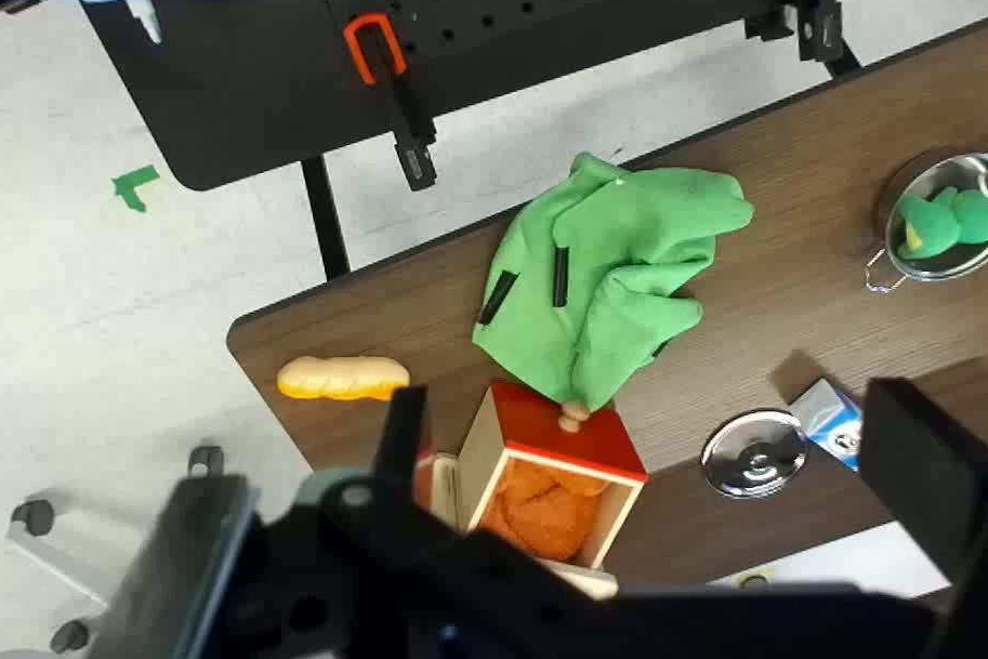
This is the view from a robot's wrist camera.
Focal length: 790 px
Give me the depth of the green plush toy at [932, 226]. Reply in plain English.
The green plush toy at [932, 226] sits about 57.1 cm away.
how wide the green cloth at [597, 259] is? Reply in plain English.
Probably around 15.7 cm.
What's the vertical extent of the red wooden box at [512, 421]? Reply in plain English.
Its top is 9.5 cm up.
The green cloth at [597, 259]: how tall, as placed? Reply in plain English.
I'd say 5.2 cm.
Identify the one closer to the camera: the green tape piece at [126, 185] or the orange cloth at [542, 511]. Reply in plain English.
It looks like the orange cloth is nearer.
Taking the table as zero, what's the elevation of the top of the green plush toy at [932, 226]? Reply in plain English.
It reaches 3.4 cm.
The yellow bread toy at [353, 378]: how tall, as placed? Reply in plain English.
I'd say 2.5 cm.
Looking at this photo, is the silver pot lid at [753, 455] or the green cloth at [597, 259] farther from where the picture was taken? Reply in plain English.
I think the silver pot lid.
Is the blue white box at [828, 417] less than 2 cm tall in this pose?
No
